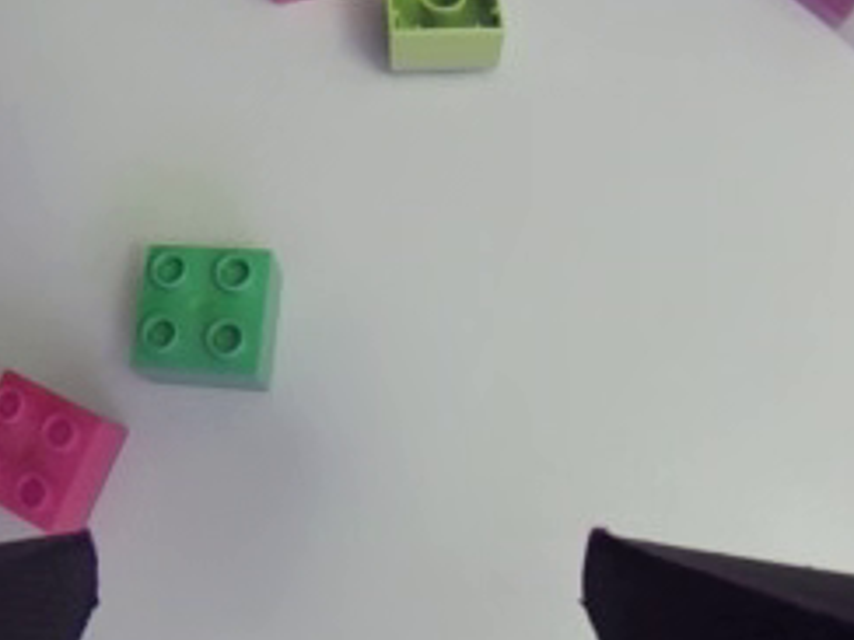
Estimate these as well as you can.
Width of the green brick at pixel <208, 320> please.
0.03 meters.
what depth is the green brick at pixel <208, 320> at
0.19 meters.
